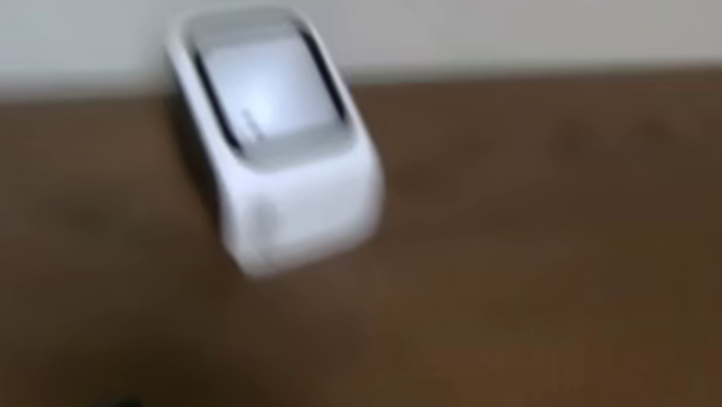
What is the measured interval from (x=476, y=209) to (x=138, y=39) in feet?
0.772

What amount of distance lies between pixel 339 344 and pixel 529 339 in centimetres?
11.0

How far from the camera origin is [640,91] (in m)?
0.637

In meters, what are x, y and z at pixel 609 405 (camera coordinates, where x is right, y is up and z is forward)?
(0.141, -0.116, 0.425)

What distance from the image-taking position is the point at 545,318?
0.457 meters

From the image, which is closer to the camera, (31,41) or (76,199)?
(76,199)

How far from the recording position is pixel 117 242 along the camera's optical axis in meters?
0.440

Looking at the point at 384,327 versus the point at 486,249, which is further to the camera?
the point at 486,249

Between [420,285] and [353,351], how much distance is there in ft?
0.198

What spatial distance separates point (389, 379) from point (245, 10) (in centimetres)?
22.0

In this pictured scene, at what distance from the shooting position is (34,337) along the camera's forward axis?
0.397 metres

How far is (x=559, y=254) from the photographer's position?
493 millimetres

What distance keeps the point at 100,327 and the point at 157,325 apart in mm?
25

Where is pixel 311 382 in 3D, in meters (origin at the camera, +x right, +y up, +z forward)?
(-0.023, -0.090, 0.405)

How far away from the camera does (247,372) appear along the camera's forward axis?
0.403 m

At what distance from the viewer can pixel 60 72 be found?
0.504 meters

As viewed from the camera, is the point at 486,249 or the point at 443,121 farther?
the point at 443,121

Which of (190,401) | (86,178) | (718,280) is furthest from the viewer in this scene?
(718,280)

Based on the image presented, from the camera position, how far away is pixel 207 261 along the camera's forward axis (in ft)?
1.450

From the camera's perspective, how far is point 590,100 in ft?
2.004

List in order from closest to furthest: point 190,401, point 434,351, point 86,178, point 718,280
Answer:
point 190,401
point 434,351
point 86,178
point 718,280

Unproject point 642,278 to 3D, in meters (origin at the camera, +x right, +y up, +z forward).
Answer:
(0.188, -0.051, 0.494)

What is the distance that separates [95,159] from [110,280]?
0.277 feet
